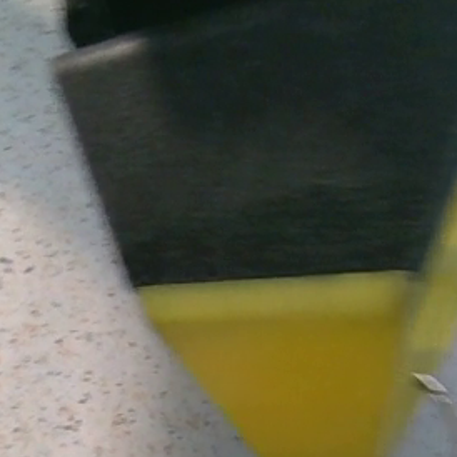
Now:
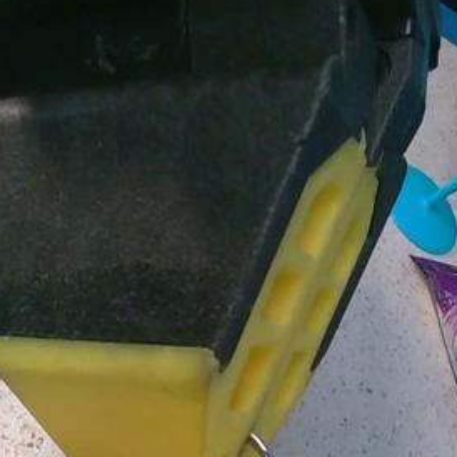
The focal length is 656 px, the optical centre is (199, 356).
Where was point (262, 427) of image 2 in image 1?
moved
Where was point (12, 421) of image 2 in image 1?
[50, 403]
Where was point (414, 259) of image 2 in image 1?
hidden
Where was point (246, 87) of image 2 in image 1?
moved
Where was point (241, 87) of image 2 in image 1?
moved
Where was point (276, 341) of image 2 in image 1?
moved
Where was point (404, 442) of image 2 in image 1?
[443, 428]
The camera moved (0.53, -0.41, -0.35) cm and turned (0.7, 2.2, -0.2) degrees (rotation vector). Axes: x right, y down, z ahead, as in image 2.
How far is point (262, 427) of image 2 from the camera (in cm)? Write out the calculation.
Same point in image 1: it moved, so can't triangulate
Estimated depth ≈ 10.9 cm
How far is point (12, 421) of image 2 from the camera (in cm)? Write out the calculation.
Same point in image 1: (50, 403)
Lens distortion: small
Without the rotation = (50, 403) rotated by (-0.7, -2.2, 0.2) degrees = (23, 411)
Parallax in x = 23 - 12 = 11 px
Pixels from centre = 23 - 199 = -176 px
Depth = (focal length · move right - pixels from centre · move ahead) / parallax = (656 · 0.53 - (-176) · (-0.35)) / 11 = (347.68 - 61.6) / 11 = 286.08 / 11 = 26.0 cm
